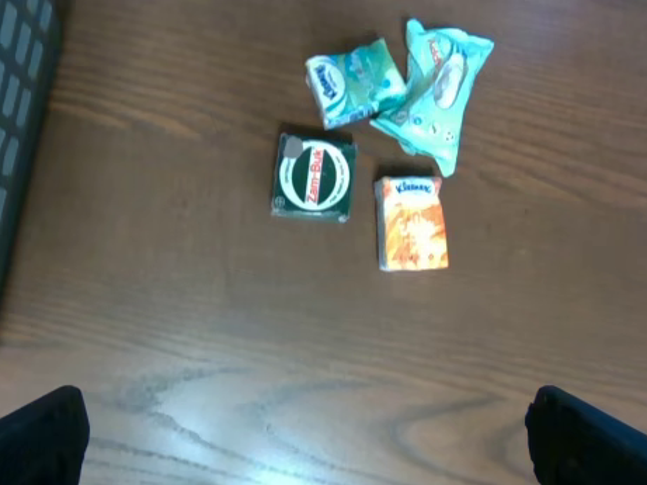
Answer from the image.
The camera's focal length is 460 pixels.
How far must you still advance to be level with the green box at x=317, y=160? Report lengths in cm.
about 28.6 cm
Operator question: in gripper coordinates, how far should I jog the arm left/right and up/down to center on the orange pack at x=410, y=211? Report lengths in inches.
3.3 in to the right, then 2.2 in down
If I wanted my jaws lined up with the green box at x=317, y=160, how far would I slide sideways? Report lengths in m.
0.011 m to the right
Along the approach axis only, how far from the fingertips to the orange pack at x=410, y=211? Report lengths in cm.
about 26.4 cm
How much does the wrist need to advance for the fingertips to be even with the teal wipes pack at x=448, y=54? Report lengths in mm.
about 326 mm
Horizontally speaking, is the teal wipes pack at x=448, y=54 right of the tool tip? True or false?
true
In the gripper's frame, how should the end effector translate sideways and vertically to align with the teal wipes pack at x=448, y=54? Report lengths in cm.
11.5 cm to the right, then 5.5 cm up
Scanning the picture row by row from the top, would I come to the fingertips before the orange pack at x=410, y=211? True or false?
false
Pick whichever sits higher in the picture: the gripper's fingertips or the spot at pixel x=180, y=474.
the gripper's fingertips
